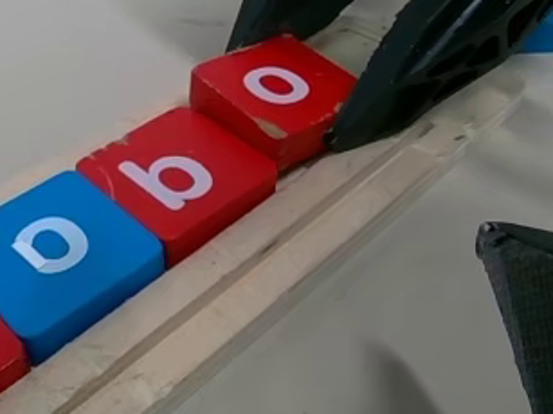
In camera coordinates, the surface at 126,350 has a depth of 11.9 cm.
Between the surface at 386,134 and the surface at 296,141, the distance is 2.3 cm.
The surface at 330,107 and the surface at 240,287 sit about 4.8 cm from each other.
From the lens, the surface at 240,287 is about 13.1 cm away.
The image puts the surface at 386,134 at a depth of 16.2 cm.
